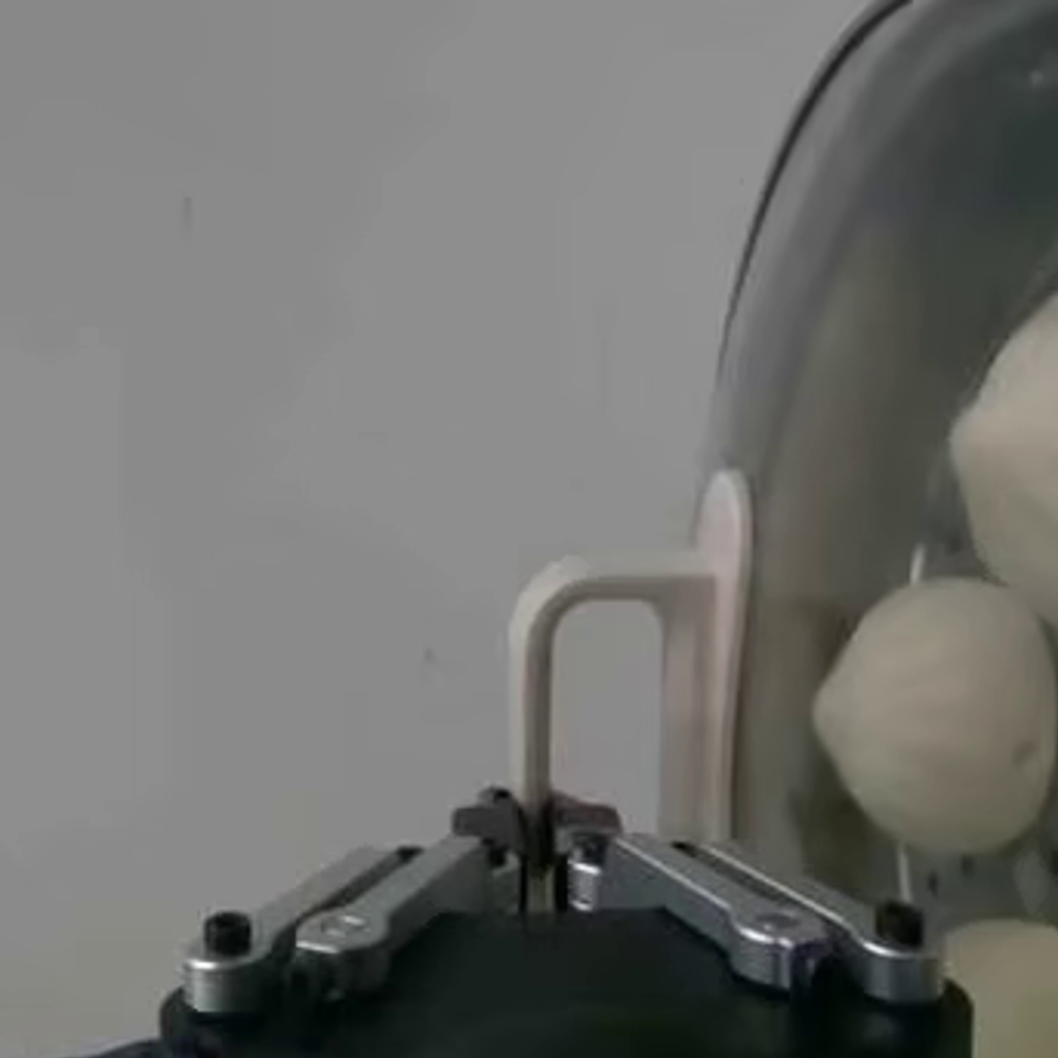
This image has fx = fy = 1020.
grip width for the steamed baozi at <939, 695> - 0.062 meters
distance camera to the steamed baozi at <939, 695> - 0.264 meters
